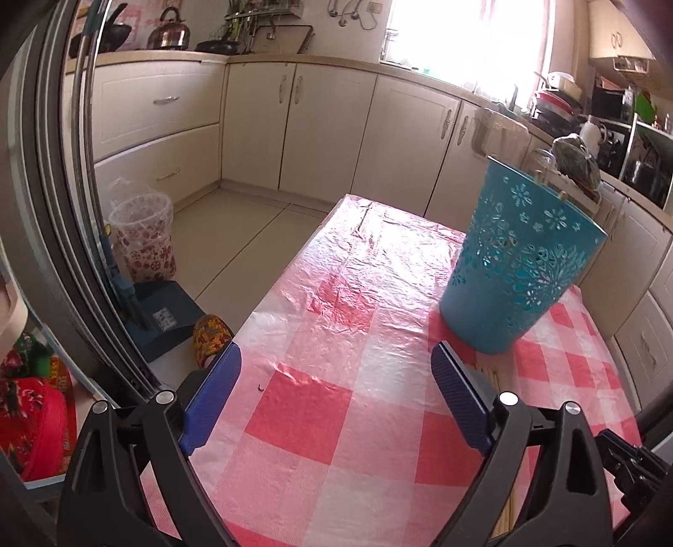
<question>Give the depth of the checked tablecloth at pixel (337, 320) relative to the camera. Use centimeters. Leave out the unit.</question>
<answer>21.0</answer>
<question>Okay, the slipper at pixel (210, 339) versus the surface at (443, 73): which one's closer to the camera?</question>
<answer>slipper at pixel (210, 339)</answer>
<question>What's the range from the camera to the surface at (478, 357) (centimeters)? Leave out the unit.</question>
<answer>20.5</answer>
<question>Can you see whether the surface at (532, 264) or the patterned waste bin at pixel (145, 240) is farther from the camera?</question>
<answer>patterned waste bin at pixel (145, 240)</answer>
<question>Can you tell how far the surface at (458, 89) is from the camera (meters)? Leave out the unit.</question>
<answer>0.772</answer>
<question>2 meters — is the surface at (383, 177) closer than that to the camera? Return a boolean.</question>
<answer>true</answer>
